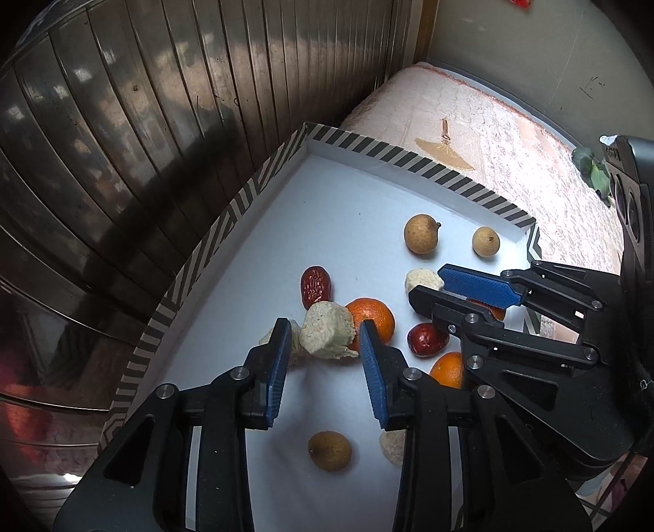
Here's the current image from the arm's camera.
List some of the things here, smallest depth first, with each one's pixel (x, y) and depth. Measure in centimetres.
- brown longan: [331, 451]; 10.5 cm
- white striped box: [166, 312]; 12.7 cm
- dried red date: [316, 286]; 15.1 cm

